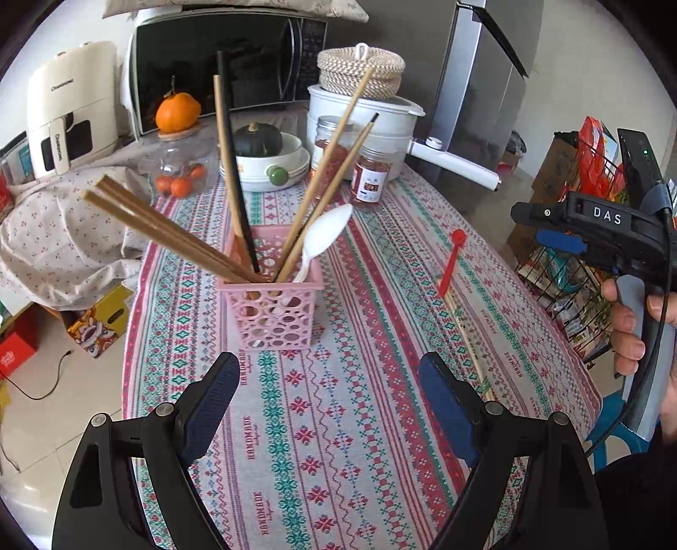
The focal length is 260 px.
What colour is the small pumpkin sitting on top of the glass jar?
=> Orange
Give the 3D distance separating the spot at (349, 382) and the black chopstick at (235, 169). (in m)
=> About 0.216 meters
How far back from the lens is the red spoon at (451, 262)? (in m)
=> About 0.371 meters
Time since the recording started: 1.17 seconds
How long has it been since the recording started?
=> It has been 1.17 seconds since the recording started.
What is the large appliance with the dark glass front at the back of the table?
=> It looks like a microwave oven.
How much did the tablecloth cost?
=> Can't tell from the photo
How big is the depth gap between the pink perforated basket at (271, 311) and the black chopstick at (235, 169)? (in m)
=> About 0.029 meters
What is the distance between the camera and the thin wooden chopstick at (466, 339)? (in m)
=> About 0.282 meters
